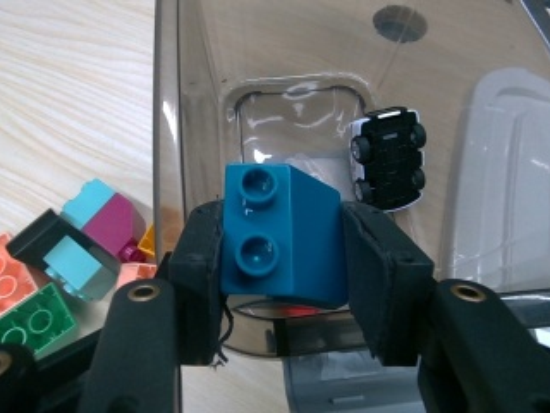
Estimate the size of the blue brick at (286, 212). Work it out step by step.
True span ≈ 3.0 cm
Endpoints: (283, 298), (288, 166)
Apparent span = sqrt((288 - 283)^2 + (298 - 166)^2) = 132 px
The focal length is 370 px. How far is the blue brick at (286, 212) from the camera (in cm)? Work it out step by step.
Distance from the camera = focal length * true span / apparent span = 370 * 3.0 / 132 = 8.4 cm
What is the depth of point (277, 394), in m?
0.212
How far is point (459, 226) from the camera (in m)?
0.251
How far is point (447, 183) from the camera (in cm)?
26.7
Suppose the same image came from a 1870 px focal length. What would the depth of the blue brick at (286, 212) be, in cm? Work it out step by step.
Distance from the camera = focal length * true span / apparent span = 1870 * 3.0 / 132 = 42.5 cm
